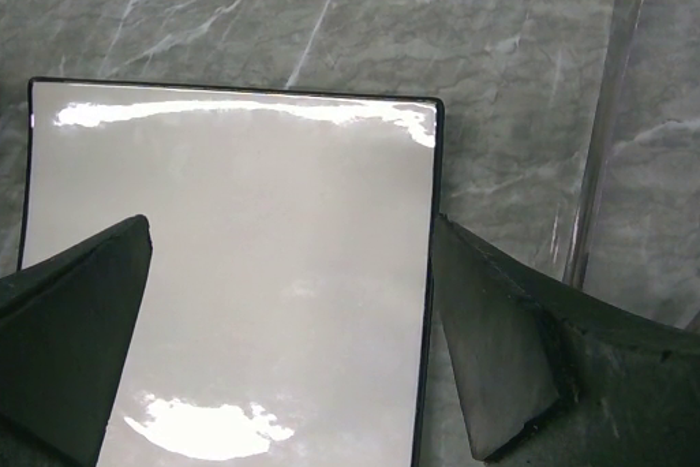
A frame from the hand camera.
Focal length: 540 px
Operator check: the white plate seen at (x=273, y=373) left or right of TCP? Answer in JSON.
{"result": "left"}
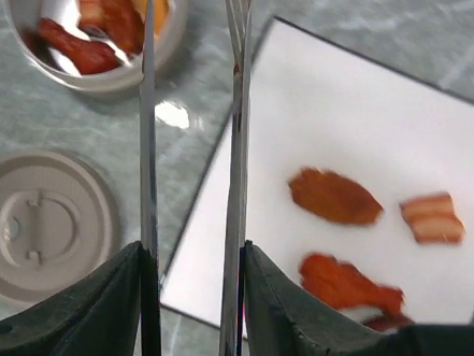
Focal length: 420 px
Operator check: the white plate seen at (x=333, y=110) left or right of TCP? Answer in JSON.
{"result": "right"}
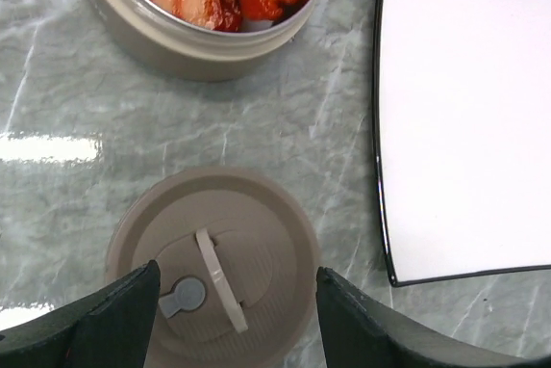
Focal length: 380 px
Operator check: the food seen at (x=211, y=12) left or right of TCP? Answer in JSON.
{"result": "left"}
